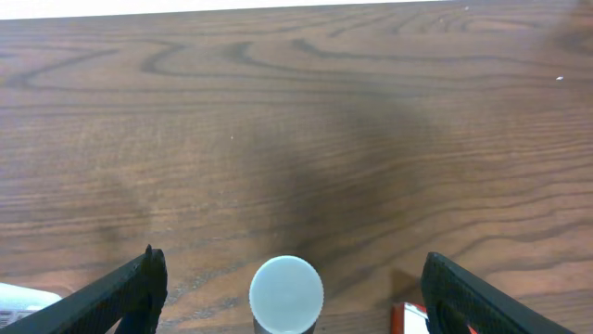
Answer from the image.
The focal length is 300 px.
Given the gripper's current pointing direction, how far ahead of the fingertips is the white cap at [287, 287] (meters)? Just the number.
0.016

